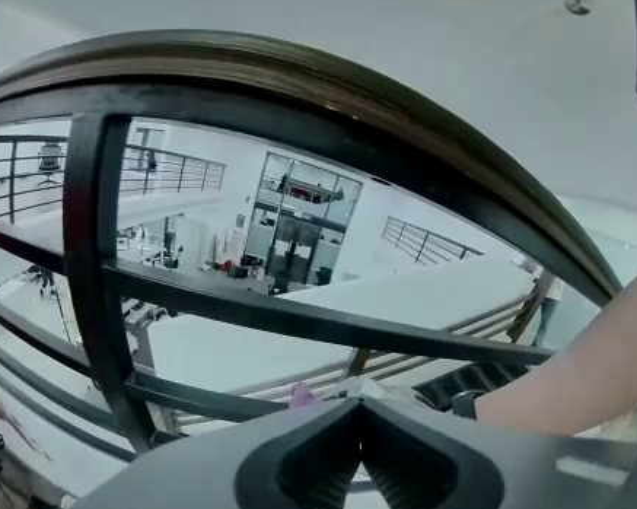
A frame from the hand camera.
The open hall at (x=279, y=232) appears at a camera distance of 25.8 ft.
Of the spot at pixel (x=163, y=349) and the spot at pixel (x=182, y=239), the one farther from the camera is the spot at pixel (x=182, y=239).
The estimated depth of the spot at pixel (x=204, y=168) from the camera is 18.8 ft.
In this image, the depth of the spot at pixel (x=197, y=207) is roughly 18.5 ft.
Comparing the spot at pixel (x=290, y=212) and the spot at pixel (x=330, y=362), the more distant object is the spot at pixel (x=290, y=212).
